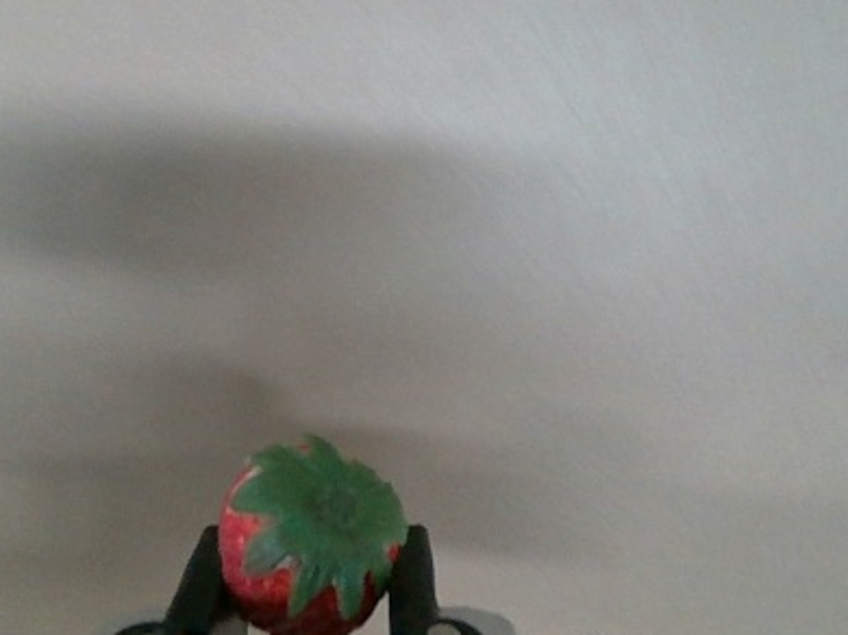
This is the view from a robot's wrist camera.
### narrower than 0.6 inches, the red strawberry?
No

### Estimate the distance between the camera and the red strawberry. Round it. Write numbers in words.
Six inches

